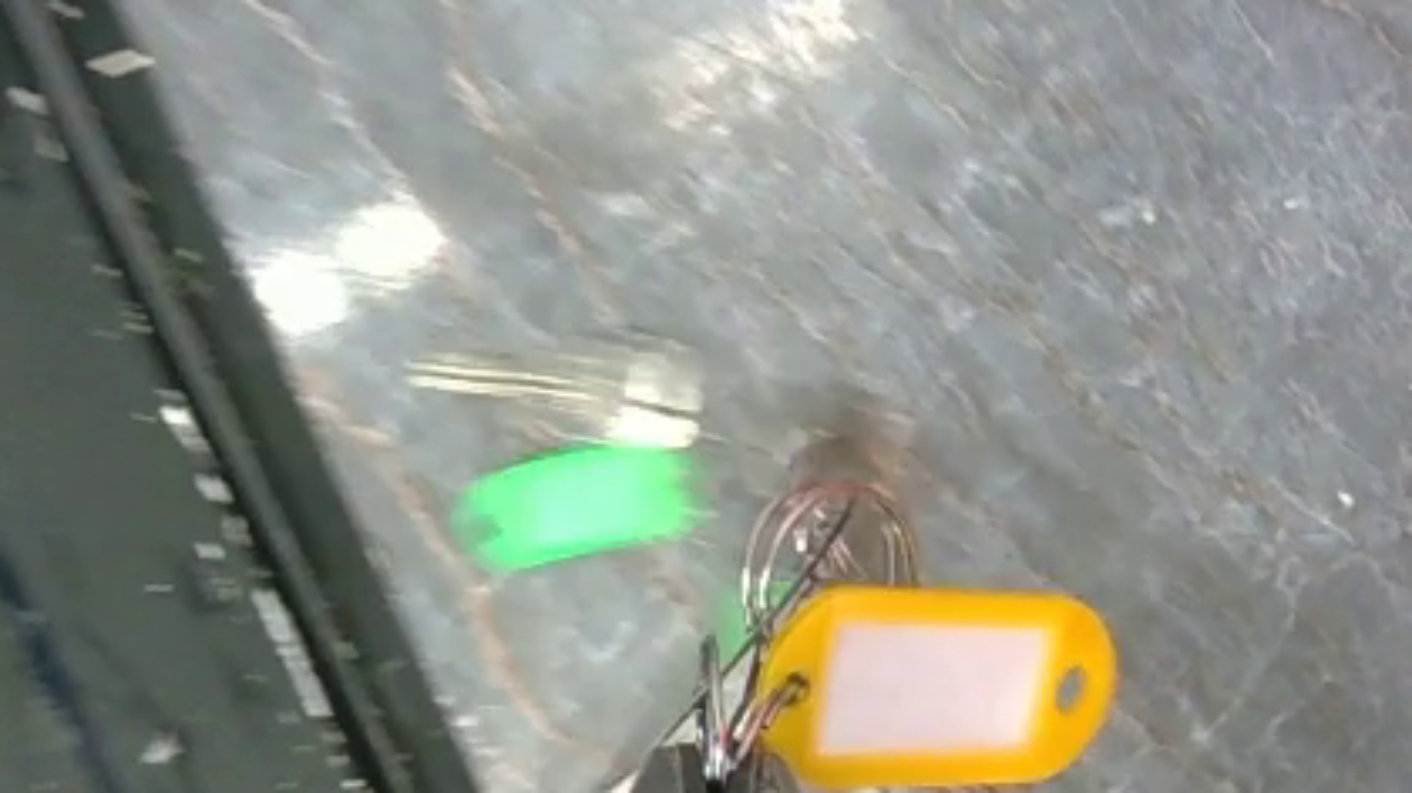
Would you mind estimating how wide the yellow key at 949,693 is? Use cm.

Something like 2 cm.

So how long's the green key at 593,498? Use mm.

Looks like 53 mm.

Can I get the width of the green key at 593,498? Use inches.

Somewhere near 1 in.

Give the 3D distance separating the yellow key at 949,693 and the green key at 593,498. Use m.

About 0.17 m.

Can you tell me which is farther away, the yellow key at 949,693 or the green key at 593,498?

The green key, by depth.

